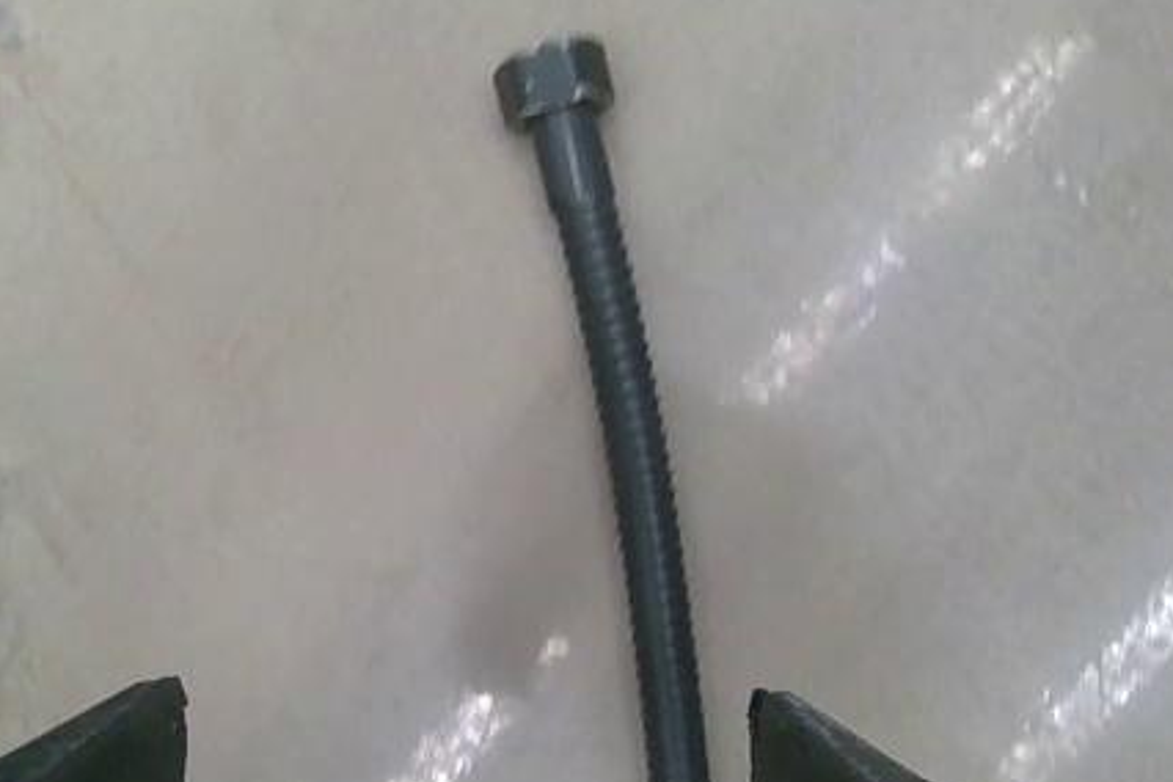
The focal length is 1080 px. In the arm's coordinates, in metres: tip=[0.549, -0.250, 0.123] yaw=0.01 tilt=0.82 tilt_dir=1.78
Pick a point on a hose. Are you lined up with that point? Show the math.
Hose: at (645, 543)
Spot straight below the gripper: (568, 616)
Gap right in the image ≈ 0.017 m
Gap up in the image ≈ 0.017 m
Image right, in the arm's axes = (cos(yaw), sin(yaw)) = (cos(0.01), sin(0.01)) = (1.000, 0.010)
Image up, in the arm's axes = (-sin(yaw), cos(yaw)) = (-0.010, 1.000)
Move = gap right × image right + gap up × image up = 0.017 × (1.000, 0.010) + 0.017 × (-0.010, 1.000) = (0.017, 0.017) m
Target = tip + move = (0.549, -0.250) + (0.017, 0.017) = (0.566, -0.233) m
Length of the move = √(0.017² + 0.017²) = 0.024 m
Lined up (within 0.02 m)? 0.024 ≥ 0.02, so no
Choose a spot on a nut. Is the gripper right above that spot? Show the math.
Nut: at (557, 81)
Spot straight below the gripper: (568, 616)
Gap right in the image ≈ 0.000 m
Gap up in the image ≈ 0.111 m
Image right, in the arm's axes = (cos(yaw), sin(yaw)) = (cos(0.01), sin(0.01)) = (1.000, 0.010)
Image up, in the arm's axes = (-sin(yaw), cos(yaw)) = (-0.010, 1.000)
Move = gap right × image right + gap up × image up = 0.000 × (1.000, 0.010) + 0.111 × (-0.010, 1.000) = (-0.001, 0.111) m
Target = tip + move = (0.549, -0.250) + (-0.001, 0.111) = (0.548, -0.139) m
Length of the move = √((-0.001)² + 0.111²) = 0.111 m
Lined up (within 0.02 m)? 0.111 ≥ 0.02, so no
